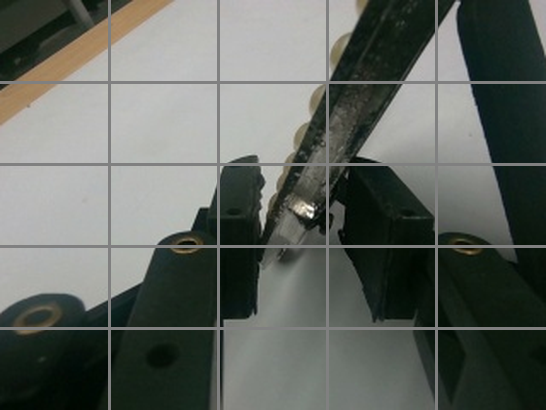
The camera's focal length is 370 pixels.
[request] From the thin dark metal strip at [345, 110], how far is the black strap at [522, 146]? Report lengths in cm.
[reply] About 5 cm.
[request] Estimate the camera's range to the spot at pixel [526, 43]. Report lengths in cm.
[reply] 9 cm from the camera.
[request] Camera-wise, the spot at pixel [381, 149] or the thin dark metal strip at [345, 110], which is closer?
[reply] It's the thin dark metal strip at [345, 110].
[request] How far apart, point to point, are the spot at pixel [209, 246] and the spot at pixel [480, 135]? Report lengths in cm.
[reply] Close to 18 cm.
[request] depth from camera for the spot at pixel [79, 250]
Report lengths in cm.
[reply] The depth is 20 cm.
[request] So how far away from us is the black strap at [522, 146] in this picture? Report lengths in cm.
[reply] Looks like 9 cm.
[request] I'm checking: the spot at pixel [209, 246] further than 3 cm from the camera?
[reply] Yep
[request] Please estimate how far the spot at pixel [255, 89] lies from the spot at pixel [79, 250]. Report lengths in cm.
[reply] The distance is about 15 cm.
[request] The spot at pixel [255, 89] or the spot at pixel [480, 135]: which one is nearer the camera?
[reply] The spot at pixel [480, 135] is closer to the camera.
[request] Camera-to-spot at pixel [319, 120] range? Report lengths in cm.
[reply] 8 cm or so.
